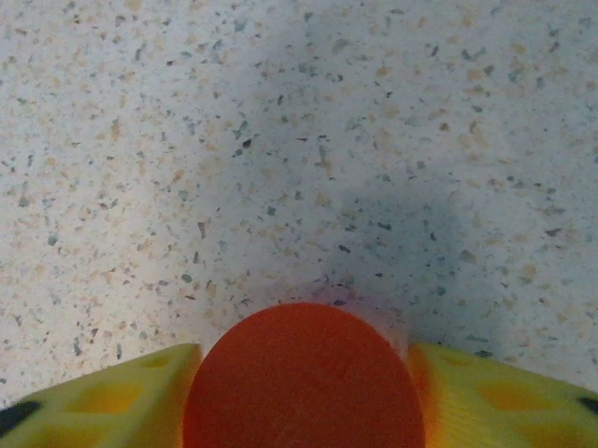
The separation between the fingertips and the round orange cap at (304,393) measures 1.8 centimeters.
